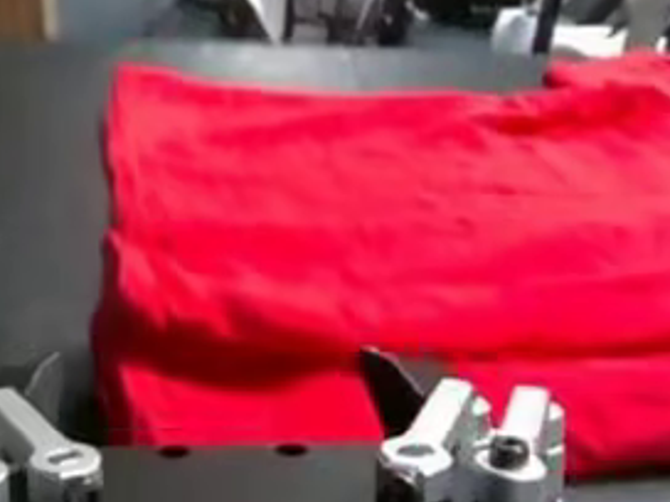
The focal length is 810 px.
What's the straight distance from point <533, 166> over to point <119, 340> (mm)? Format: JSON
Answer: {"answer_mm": 279}
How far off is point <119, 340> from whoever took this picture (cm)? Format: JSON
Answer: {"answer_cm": 27.1}
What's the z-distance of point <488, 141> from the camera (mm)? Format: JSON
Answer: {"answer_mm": 487}
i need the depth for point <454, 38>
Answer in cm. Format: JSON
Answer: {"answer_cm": 365.4}
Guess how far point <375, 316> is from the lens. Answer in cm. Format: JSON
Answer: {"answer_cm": 31.4}
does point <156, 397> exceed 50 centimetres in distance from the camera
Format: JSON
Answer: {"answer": false}
